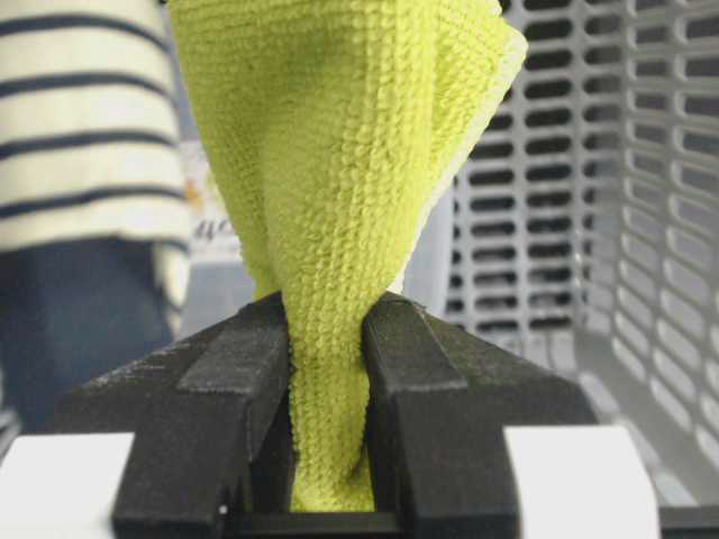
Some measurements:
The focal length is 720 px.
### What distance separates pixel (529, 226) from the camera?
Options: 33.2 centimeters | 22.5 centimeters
33.2 centimeters

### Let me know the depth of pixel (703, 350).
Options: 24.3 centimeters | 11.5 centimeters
24.3 centimeters

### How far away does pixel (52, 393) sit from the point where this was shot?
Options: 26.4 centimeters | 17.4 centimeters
26.4 centimeters

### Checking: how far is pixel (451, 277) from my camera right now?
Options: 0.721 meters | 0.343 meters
0.343 meters

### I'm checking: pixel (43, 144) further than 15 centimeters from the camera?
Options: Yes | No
Yes

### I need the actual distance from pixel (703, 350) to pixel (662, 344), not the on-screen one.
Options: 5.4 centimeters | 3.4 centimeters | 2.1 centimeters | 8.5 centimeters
3.4 centimeters

